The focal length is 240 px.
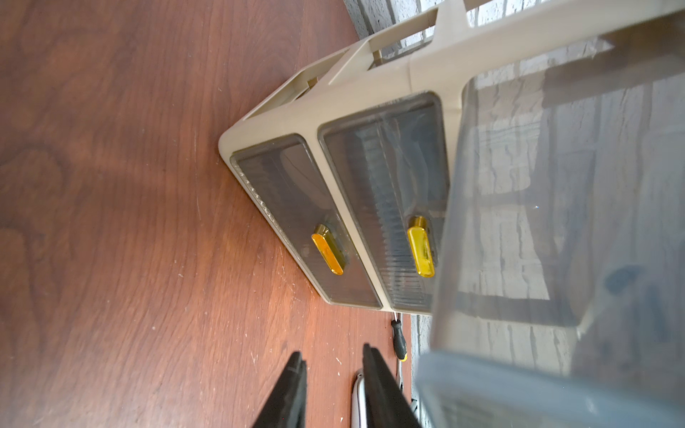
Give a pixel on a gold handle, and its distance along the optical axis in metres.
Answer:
[328,253], 0.196 metres

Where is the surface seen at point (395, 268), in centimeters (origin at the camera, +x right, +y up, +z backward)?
(4.8, -3.7, -19.8)

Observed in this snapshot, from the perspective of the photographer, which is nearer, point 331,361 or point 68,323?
point 68,323

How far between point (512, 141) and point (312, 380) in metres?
0.276

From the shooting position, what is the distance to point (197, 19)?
17.0 cm

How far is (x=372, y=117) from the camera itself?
121 millimetres

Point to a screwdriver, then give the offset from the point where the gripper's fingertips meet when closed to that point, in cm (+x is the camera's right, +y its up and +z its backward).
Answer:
[400, 341], offset (13.4, -19.3, -41.9)

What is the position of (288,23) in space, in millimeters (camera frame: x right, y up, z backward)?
(-54, 201, -263)

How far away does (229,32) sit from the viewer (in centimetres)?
19.4

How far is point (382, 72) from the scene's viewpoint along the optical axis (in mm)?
114

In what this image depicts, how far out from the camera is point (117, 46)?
0.425 feet

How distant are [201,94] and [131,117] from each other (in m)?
0.051

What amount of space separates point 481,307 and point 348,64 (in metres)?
0.174

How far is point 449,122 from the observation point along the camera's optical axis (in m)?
0.113

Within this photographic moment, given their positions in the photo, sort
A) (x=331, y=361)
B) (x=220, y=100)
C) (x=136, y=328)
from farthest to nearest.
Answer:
(x=331, y=361) → (x=220, y=100) → (x=136, y=328)

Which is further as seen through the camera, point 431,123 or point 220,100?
point 220,100

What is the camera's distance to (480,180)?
73 millimetres

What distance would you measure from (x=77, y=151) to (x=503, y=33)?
0.628 ft

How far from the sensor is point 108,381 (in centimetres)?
11.9
